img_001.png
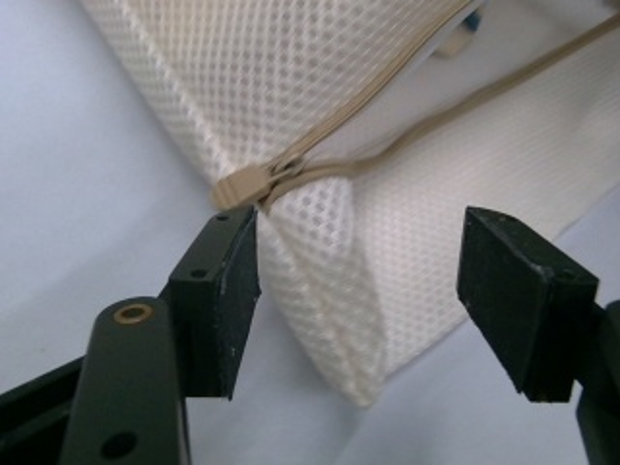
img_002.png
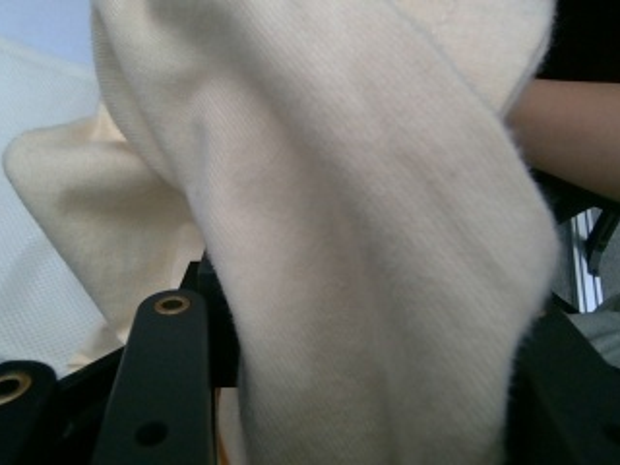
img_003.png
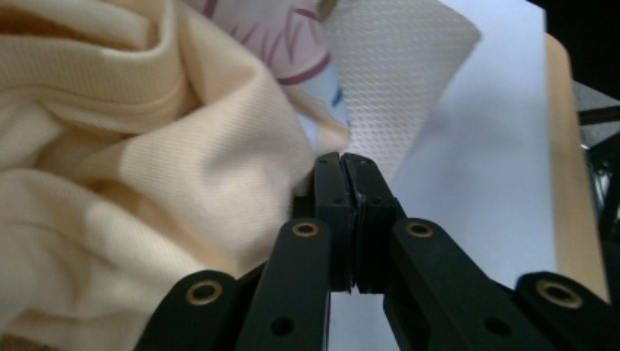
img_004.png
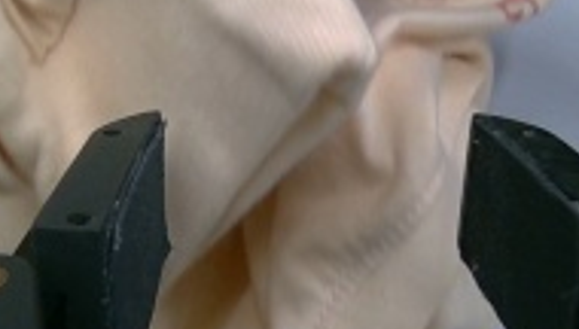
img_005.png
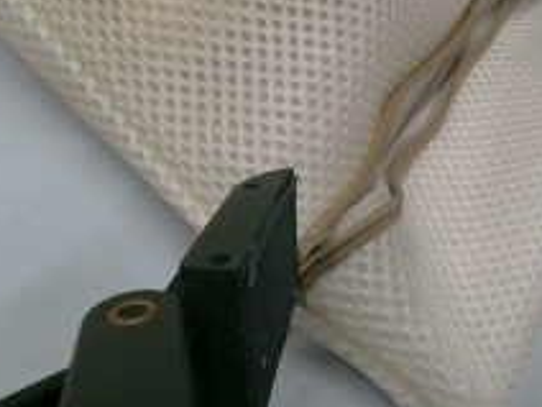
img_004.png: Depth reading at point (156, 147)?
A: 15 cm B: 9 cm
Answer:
B
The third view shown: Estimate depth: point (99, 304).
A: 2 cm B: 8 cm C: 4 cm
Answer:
B
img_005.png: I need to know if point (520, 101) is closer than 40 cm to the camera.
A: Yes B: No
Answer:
A
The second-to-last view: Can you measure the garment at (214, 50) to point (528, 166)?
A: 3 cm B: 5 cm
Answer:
B
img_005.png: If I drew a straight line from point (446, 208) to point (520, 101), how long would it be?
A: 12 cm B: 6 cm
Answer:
B
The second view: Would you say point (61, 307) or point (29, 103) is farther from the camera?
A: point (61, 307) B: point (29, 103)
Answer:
B
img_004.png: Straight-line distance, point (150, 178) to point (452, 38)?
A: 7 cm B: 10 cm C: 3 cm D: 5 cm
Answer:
B
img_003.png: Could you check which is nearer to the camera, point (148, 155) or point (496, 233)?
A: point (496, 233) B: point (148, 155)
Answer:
B
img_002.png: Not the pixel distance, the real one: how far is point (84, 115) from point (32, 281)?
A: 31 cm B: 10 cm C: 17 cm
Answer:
C
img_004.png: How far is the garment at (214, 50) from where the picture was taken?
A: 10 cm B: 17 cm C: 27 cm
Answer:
A
